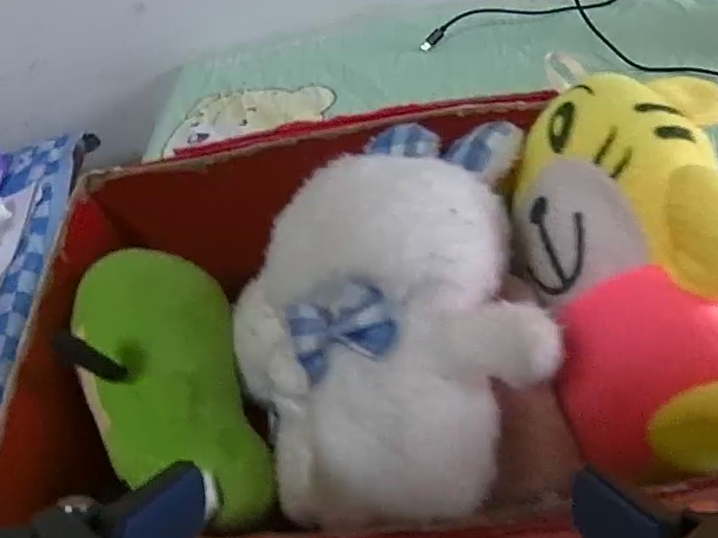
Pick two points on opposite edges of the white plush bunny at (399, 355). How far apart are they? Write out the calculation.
Real span ≈ 11.2 cm
Edges: (360, 155), (432, 521)
Span in pixels = √((432 − 360)² + (521 − 155)²) = 373 px
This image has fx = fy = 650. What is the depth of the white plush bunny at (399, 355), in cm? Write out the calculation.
Depth = focal length × real span ÷ span in pixels = 650 × 11.2 ÷ 373 = 19.5 cm
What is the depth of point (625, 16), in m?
0.576
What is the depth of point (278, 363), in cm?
21.5
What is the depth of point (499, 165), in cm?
24.6
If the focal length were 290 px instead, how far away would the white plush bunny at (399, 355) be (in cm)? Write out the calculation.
Depth = focal length × real span ÷ span in pixels = 290 × 11.2 ÷ 373 = 8.7 cm
